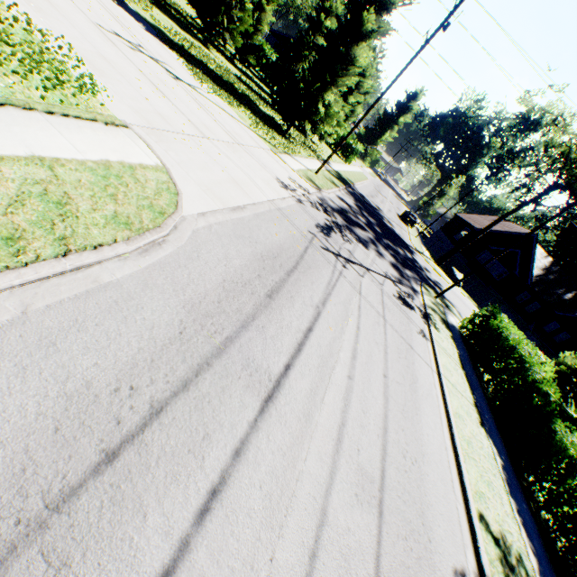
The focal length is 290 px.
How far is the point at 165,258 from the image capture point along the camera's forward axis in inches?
209

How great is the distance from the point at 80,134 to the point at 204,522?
704 cm

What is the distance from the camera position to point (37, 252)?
3.71 metres

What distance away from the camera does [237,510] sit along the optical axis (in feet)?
11.3

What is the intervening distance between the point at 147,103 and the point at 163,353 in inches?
351

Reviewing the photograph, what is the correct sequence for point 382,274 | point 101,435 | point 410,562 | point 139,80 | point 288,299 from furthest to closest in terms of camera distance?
point 382,274, point 139,80, point 288,299, point 410,562, point 101,435

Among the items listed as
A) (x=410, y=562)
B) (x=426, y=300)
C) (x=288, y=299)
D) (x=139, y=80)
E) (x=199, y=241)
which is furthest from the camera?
(x=426, y=300)

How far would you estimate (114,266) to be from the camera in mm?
4488

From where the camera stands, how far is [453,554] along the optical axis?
537 centimetres

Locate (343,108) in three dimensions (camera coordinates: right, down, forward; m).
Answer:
(5.34, -17.59, 28.22)

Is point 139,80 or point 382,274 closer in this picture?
point 139,80

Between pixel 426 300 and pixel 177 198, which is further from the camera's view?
pixel 426 300

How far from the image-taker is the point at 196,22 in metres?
30.0

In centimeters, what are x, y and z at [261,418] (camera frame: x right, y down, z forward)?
(-43, 202, 447)

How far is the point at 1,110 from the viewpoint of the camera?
484 cm

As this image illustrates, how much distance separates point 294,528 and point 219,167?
9468 mm

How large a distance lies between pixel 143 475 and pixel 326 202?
16032 mm

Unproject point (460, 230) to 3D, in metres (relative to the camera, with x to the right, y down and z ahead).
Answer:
(26.14, -8.85, 43.91)

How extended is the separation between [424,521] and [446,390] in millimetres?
5673

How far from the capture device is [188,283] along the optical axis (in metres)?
5.31

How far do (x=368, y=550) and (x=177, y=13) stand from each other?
35515 mm

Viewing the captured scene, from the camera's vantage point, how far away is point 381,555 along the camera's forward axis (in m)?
4.34

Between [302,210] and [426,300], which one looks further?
[426,300]
